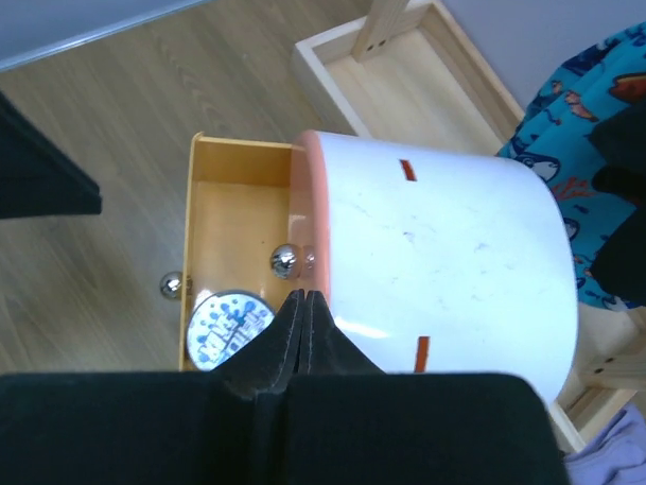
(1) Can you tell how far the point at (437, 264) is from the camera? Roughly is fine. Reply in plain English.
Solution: 240 mm from the camera.
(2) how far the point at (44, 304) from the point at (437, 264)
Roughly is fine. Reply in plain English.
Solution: The distance is about 388 mm.
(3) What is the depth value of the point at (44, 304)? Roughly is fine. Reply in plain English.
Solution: Its depth is about 411 mm.
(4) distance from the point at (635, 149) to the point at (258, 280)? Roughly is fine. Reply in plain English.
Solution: Just about 283 mm.
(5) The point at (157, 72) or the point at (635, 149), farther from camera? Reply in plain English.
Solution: Probably the point at (157, 72).
